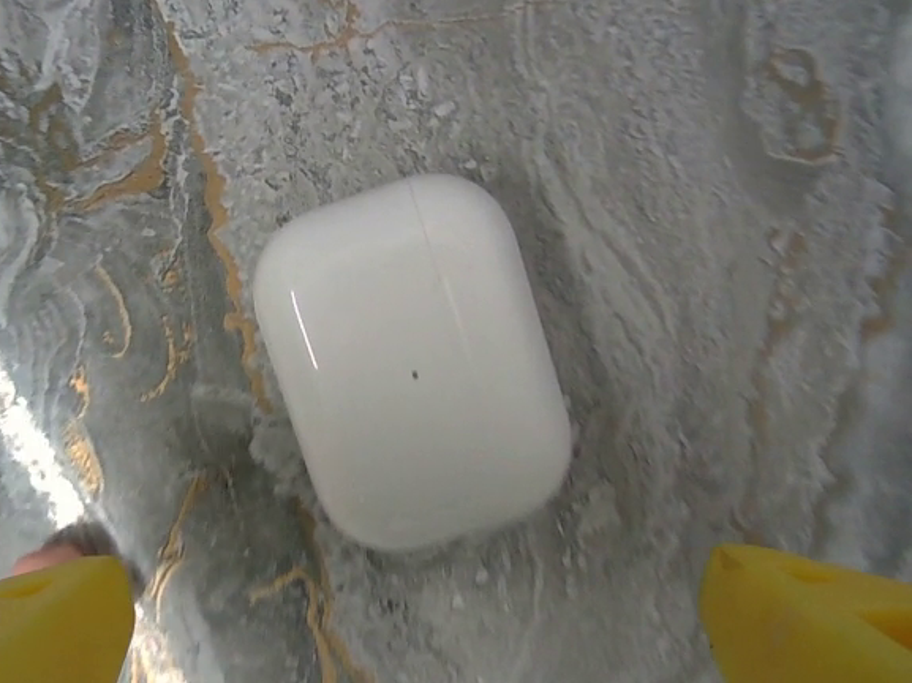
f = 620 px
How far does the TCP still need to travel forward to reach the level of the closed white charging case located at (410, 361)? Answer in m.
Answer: 0.017 m
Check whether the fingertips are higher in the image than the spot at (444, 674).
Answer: yes
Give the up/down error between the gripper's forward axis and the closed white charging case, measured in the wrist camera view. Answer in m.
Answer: up by 0.028 m
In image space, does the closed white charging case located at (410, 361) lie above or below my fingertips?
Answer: above
